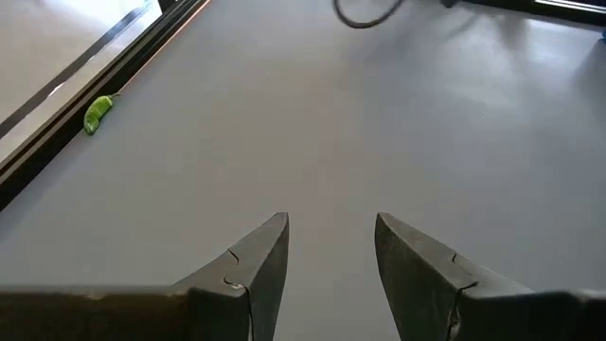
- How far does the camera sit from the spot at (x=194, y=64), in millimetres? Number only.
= 403
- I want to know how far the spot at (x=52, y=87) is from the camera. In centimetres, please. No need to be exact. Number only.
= 156
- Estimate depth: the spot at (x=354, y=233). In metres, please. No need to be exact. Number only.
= 0.28
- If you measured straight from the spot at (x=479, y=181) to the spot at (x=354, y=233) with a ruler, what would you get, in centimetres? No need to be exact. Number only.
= 15
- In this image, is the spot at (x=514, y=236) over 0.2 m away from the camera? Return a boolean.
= true
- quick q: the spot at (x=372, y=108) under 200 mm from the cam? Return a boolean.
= false
